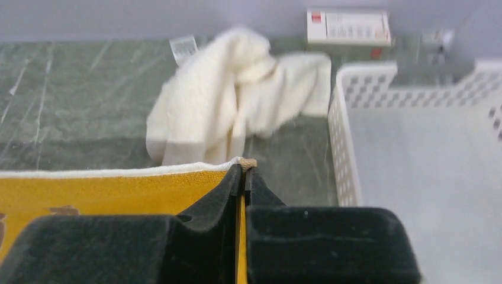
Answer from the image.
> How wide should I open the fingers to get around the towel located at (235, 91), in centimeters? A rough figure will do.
11 cm
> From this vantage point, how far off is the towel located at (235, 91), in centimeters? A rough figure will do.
30 cm
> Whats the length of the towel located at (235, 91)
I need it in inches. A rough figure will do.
10 in
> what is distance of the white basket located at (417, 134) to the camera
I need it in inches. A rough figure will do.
13 in
